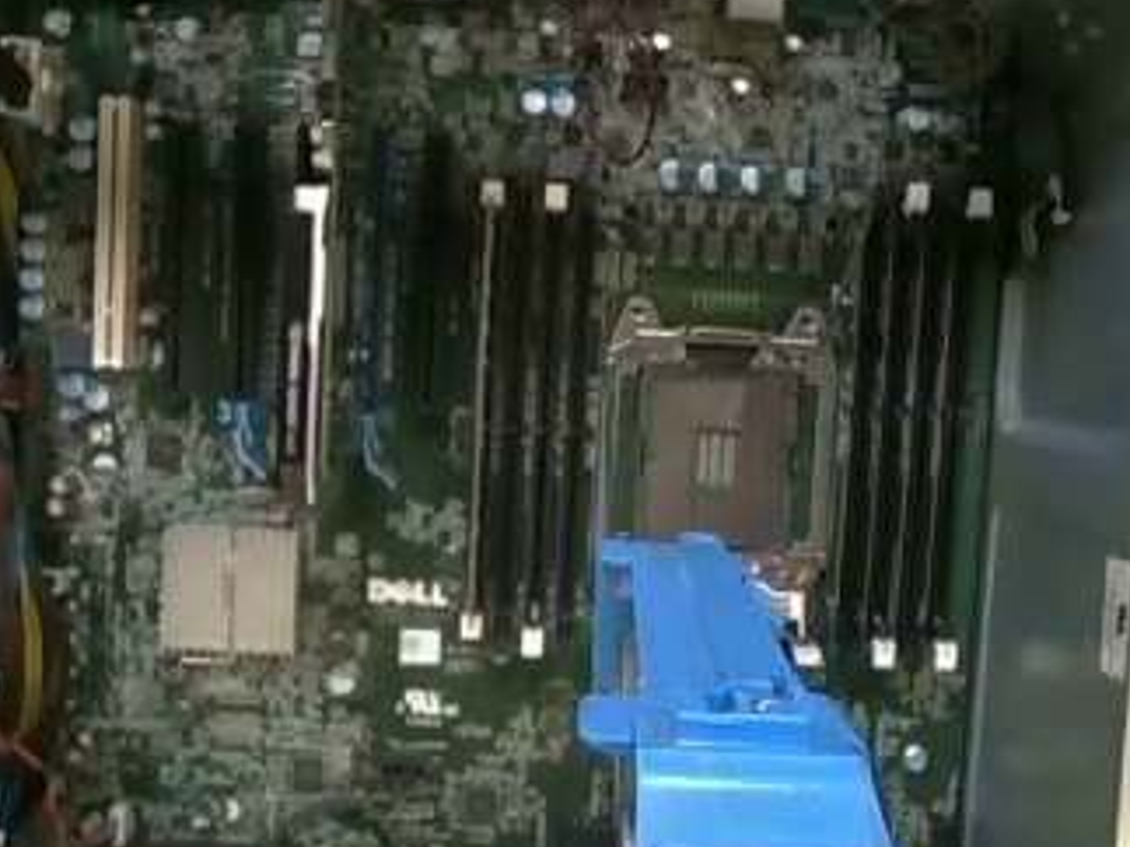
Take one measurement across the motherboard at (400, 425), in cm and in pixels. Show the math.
Physical size ≈ 31.3 cm
Edges: (50, 425), (984, 425)
Size in pixels = 984 - 50 = 934 px
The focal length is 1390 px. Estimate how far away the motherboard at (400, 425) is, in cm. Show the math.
Depth = focal length · physical size / size in pixels = 1390 · 31.3 / 934 = 46.6 cm
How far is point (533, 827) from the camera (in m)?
0.478
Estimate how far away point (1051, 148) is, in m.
0.429
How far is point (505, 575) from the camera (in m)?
0.466
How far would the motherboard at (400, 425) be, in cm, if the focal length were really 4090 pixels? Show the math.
Depth = focal length · physical size / size in pixels = 4090 · 31.3 / 934 = 137.1 cm
